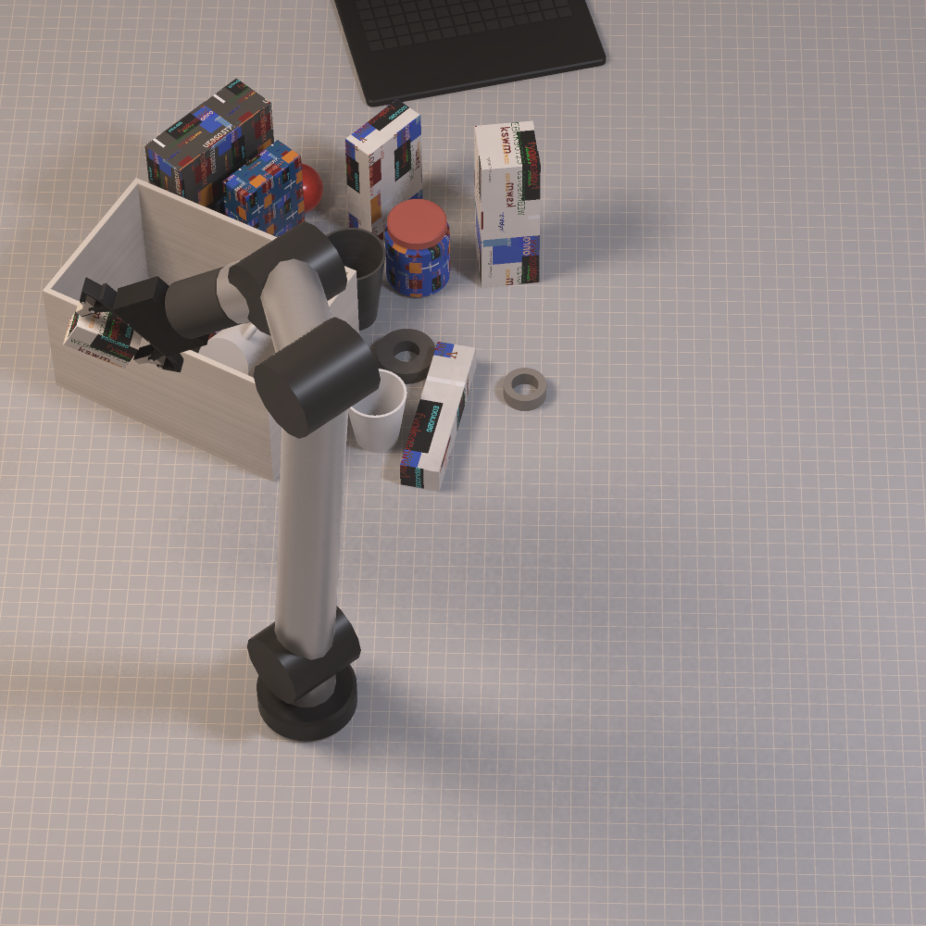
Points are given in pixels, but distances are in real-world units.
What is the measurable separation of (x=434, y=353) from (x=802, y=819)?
2.446 ft

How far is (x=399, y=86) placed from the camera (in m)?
4.779

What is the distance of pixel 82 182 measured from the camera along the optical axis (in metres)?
4.698

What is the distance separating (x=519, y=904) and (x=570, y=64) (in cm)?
123.0

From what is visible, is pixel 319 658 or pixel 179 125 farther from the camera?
pixel 179 125

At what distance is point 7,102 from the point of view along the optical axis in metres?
4.784

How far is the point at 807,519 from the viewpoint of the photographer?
14.322 ft

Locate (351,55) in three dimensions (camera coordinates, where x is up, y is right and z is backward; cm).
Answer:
(51.7, -14.1, -482.7)

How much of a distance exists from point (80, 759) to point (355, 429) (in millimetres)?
527

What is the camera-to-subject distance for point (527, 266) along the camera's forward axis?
456.4 centimetres

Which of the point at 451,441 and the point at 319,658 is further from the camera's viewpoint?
the point at 451,441

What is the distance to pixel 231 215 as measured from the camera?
4495 mm

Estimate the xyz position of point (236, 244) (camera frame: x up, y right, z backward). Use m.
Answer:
(0.256, -0.265, -4.452)

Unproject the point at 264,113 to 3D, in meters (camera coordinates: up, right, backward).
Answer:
(0.412, -0.234, -4.491)

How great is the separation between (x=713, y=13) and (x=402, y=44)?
15.86 inches

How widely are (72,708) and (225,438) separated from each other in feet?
1.261

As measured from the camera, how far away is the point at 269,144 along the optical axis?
178.70 inches

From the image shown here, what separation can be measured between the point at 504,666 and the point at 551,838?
0.232 metres

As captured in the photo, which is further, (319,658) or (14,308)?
(14,308)

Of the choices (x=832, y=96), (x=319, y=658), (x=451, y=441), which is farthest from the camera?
(x=832, y=96)

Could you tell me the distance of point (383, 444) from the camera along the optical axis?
4418mm

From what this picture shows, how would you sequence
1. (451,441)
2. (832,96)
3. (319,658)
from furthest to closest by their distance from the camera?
(832,96)
(451,441)
(319,658)

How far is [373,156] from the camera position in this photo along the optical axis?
14.793ft
